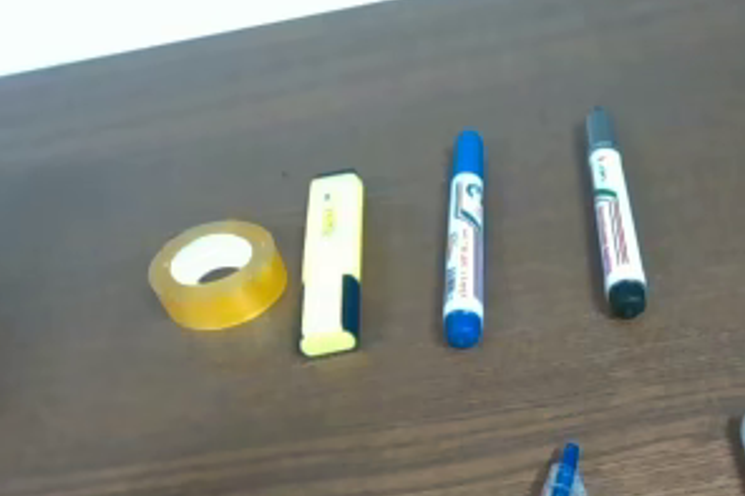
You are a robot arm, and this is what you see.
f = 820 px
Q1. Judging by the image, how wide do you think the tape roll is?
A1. 2.1 inches

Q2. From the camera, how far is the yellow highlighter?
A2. 14.1 inches

